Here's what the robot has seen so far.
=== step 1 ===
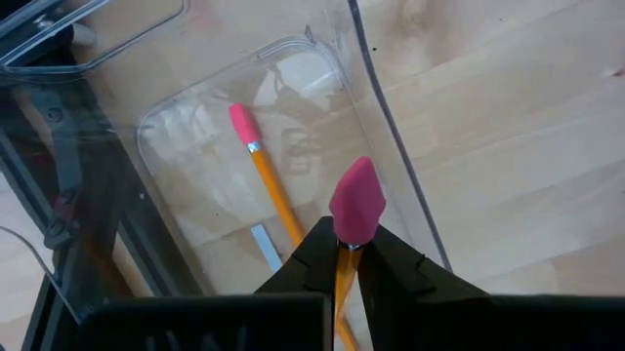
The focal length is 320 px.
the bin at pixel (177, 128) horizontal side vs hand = left
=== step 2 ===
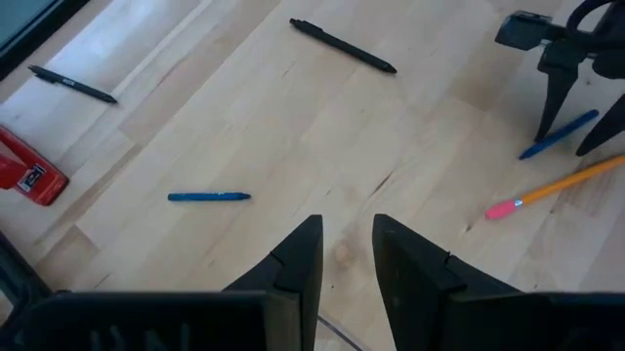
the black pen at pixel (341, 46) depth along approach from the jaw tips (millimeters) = 298
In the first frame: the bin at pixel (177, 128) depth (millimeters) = 211
